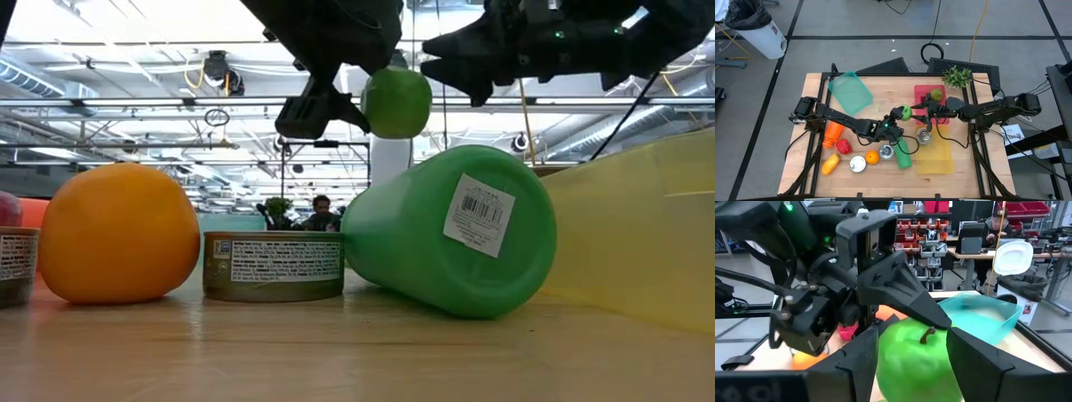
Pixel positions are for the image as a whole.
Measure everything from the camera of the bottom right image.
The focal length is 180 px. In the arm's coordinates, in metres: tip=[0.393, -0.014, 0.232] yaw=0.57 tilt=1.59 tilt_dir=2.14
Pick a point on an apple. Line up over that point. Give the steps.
Apple: at (916, 360)
Where the gripper would land: (911, 378)
Gap right in the picture ~ 0.004 m
Gap up in the picture ~ 0.006 m
Picture right, in the arm's axes = (cos(yaw), sin(yaw)) = (cos(0.57), sin(0.57)) = (0.842, 0.540)
Picture up, in the arm's axes = (-sin(yaw), cos(yaw)) = (-0.540, 0.842)
Move = gap right * picture right + gap up * picture up = 0.004 * (0.842, 0.540) + 0.006 * (-0.540, 0.842) = (0.000, 0.007) m
Target = tip + move = (0.393, -0.014) + (0.000, 0.007) = (0.393, -0.007) m
Distance to move = sqrt(0.000**2 + 0.007**2) = 0.007 m
Already lined up (within 0.02 m)? 0.007 < 0.02, so yes
